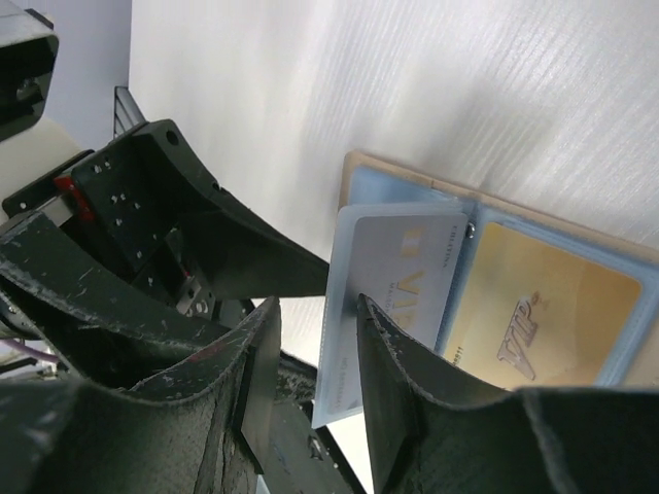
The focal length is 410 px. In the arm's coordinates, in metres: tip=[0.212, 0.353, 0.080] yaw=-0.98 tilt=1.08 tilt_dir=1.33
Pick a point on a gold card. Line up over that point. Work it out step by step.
Gold card: at (543, 313)
Going straight down, the gripper lands at: (426, 280)
Offset right in the picture ≈ 0.053 m
Offset up in the picture ≈ -0.002 m
Picture right, in the arm's axes = (cos(yaw), sin(yaw)) = (cos(-0.98), sin(-0.98)) = (0.557, -0.830)
Picture up, in the arm's axes = (-sin(yaw), cos(yaw)) = (0.830, 0.557)
Move = offset right × picture right + offset up × picture up = 0.053 × (0.557, -0.830) + (-0.002) × (0.830, 0.557) = (0.028, -0.045) m
Goal = tip + move = (0.212, 0.353) + (0.028, -0.045) = (0.240, 0.308) m
Distance to move = √(0.028² + (-0.045)²) = 0.053 m
Lined up to begin with (within 0.02 m)? 0.053 ≥ 0.02, so no
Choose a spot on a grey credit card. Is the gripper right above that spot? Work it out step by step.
Grey credit card: at (396, 257)
Going straight down, the gripper lands at: (426, 280)
Offset right in the picture ≈ 0.015 m, ignoring height (the point only appears left of the landing spot because of the viewpoint)
Offset up in the picture ≈ 0.017 m
Picture right, in the arm's axes = (cos(yaw), sin(yaw)) = (cos(-0.98), sin(-0.98)) = (0.557, -0.830)
Picture up, in the arm's axes = (-sin(yaw), cos(yaw)) = (0.830, 0.557)
Move = offset right × picture right + offset up × picture up = 0.015 × (0.557, -0.830) + 0.017 × (0.830, 0.557) = (0.022, -0.003) m
Goal = tip + move = (0.212, 0.353) + (0.022, -0.003) = (0.234, 0.350) m
Distance to move = √(0.022² + (-0.003)²) = 0.022 m
Lined up (within 0.02 m)? 0.022 ≥ 0.02, so no
